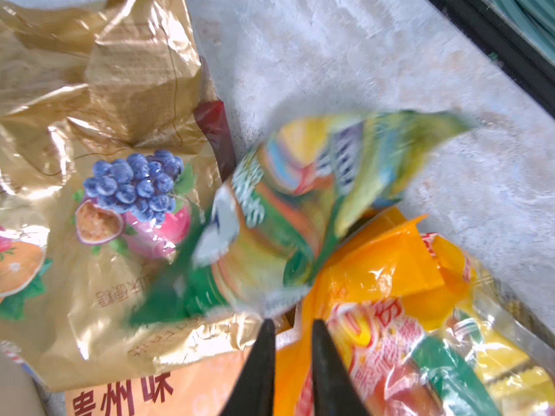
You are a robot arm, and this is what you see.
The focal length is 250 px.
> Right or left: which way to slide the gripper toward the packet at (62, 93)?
left
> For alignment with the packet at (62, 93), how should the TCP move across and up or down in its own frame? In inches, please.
left by 4.5 in / up by 2.8 in
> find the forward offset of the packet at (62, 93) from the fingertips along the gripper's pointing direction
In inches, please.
2.9 in
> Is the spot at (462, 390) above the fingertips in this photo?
no
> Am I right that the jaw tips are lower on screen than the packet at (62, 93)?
yes
